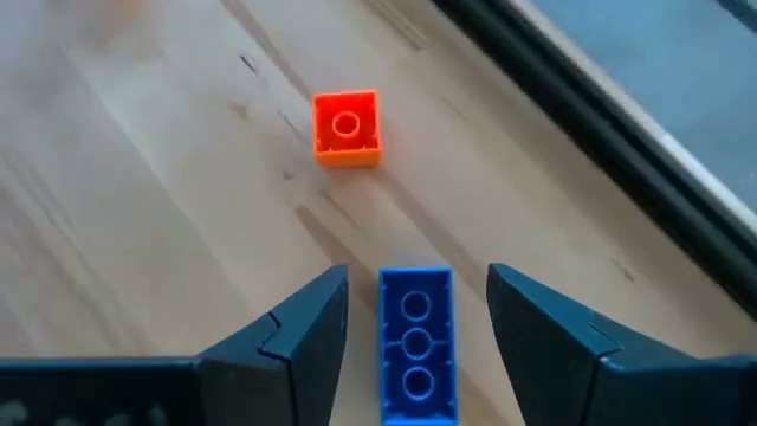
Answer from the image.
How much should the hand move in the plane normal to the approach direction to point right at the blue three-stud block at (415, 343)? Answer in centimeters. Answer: 0.2 cm right, then 5.5 cm down
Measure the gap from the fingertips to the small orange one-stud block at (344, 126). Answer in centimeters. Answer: Approximately 10.4 cm
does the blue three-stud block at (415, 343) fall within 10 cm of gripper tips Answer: Yes
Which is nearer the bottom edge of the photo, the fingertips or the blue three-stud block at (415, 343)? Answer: The blue three-stud block at (415, 343)
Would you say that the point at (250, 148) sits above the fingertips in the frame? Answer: Yes
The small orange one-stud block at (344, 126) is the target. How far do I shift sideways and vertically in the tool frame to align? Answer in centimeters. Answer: 3.1 cm left, then 3.0 cm up
